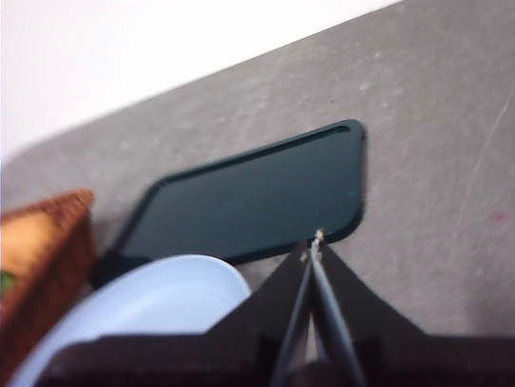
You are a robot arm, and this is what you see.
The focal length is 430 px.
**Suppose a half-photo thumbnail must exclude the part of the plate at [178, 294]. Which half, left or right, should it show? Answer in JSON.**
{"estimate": "right"}

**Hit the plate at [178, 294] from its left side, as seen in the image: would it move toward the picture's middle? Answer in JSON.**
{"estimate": "yes"}

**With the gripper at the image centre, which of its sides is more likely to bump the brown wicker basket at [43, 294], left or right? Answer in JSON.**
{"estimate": "left"}

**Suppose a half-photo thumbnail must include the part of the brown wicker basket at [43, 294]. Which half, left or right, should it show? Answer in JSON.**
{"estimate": "left"}

